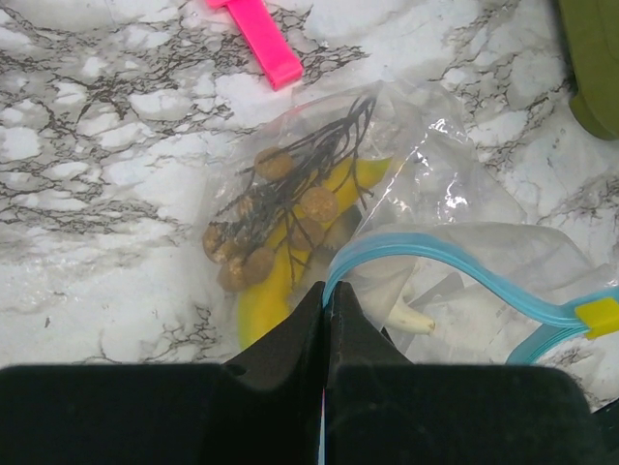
How far away from the viewer does the surface at (x=208, y=311) sit? [cm] No need to be exact. Answer: 31
Can you tell me whether the surface at (x=583, y=24) or the surface at (x=83, y=103) is closer to the camera? Answer: surface at (x=83, y=103)
Kindly provide the distance between the surface at (x=83, y=103) and the surface at (x=569, y=352). [cm] No need to be exact. Answer: 45
Compute the depth of the surface at (x=117, y=90) in camera coordinates. [cm] No need to be exact. Answer: 30
distance camera the surface at (x=569, y=352)
[cm] No need to be exact. Answer: 37
Tell me if the surface at (x=230, y=135) is beyond 14cm from the camera. Answer: yes
What's the depth of the surface at (x=183, y=248) in this frame? [cm] No need to be exact. Answer: 30
Can you measure the surface at (x=117, y=90) to the surface at (x=208, y=311)? [cm] No need to be exact. Answer: 16
